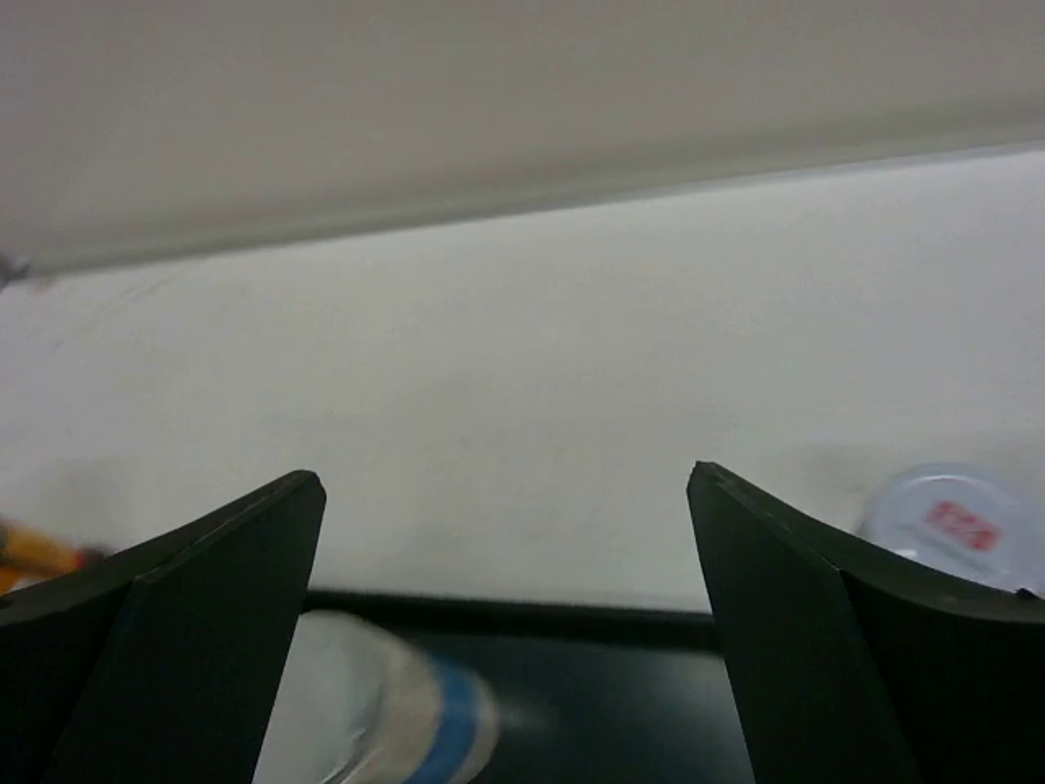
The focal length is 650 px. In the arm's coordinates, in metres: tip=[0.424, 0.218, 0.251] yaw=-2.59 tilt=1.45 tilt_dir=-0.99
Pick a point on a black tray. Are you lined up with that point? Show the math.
Black tray: at (611, 694)
Going straight down, the gripper lands at: (627, 664)
Offset right in the picture ≈ -0.010 m
Offset up in the picture ≈ -0.015 m
Picture right, in the arm's axes = (cos(yaw), sin(yaw)) = (cos(-2.59), sin(-2.59)) = (-0.852, -0.524)
Picture up, in the arm's axes = (-sin(yaw), cos(yaw)) = (0.524, -0.852)
Move = offset right · picture right + offset up · picture up = -0.010 · (-0.852, -0.524) + (-0.015) · (0.524, -0.852) = (0.001, 0.018) m
Target = tip + move = (0.424, 0.218) + (0.001, 0.018) = (0.425, 0.236) m
Distance to move = √(0.001² + 0.018²) = 0.018 m
Lined up (within 0.02 m)? 0.018 < 0.02, so yes
